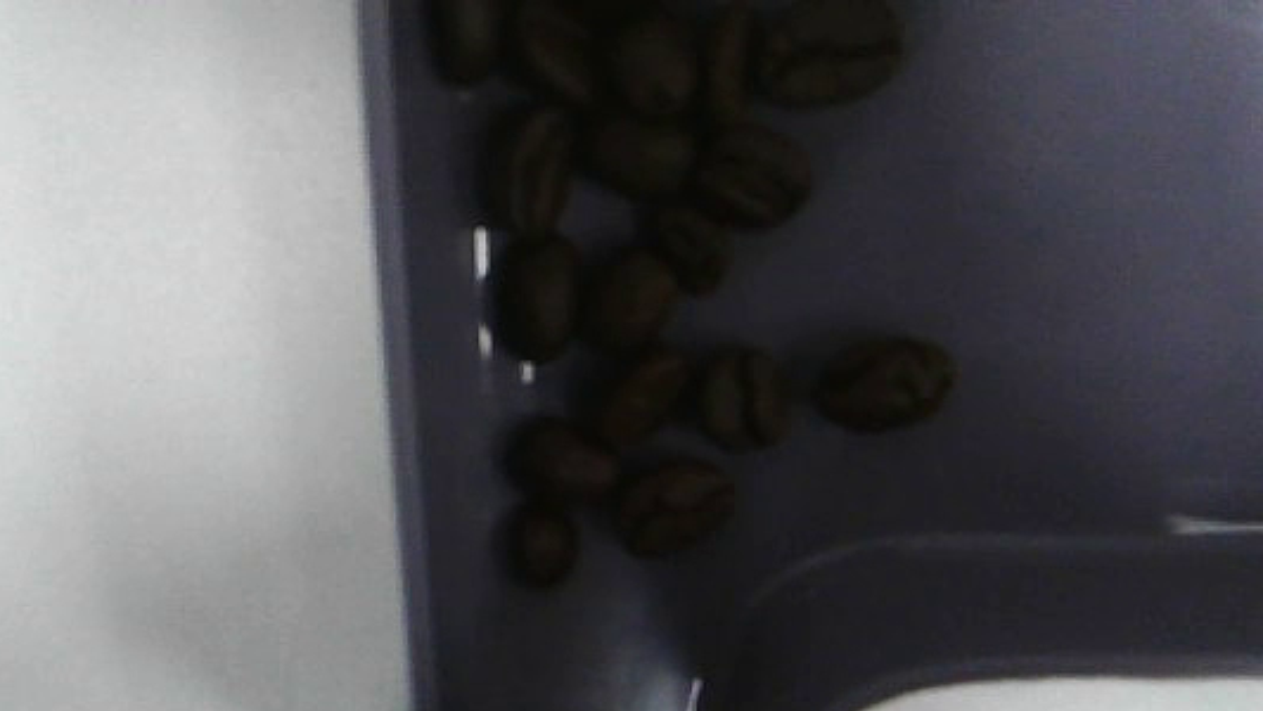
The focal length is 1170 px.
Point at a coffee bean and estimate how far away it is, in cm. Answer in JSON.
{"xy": [885, 385], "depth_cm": 12.2}
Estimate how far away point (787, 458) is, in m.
0.129
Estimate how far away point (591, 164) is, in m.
0.118
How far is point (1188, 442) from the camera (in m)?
0.131
